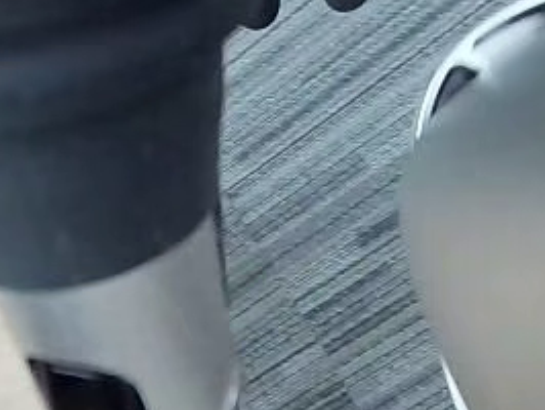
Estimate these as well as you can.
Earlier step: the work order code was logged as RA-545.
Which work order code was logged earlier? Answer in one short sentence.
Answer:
The work order code logged was RA-545.
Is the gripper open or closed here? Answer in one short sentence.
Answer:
I can't tell from this view, because no pair of gripper fingers can be clearly made out.
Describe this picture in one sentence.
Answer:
A close-up shows a dark grey and silver cylindrical object on the left and a rounded silver object on the right, with grey striped carpet between them.
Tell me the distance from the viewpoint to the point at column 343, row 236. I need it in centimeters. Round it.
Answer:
62
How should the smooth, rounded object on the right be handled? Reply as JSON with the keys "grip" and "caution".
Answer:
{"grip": "Hold it firmly and evenly with soft, non-slip contact.", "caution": "Its smooth surface may be slippery and could scratch, so move it slowly."}
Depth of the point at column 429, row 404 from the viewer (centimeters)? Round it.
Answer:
60
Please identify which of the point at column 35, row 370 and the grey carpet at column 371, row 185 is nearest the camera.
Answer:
point at column 35, row 370
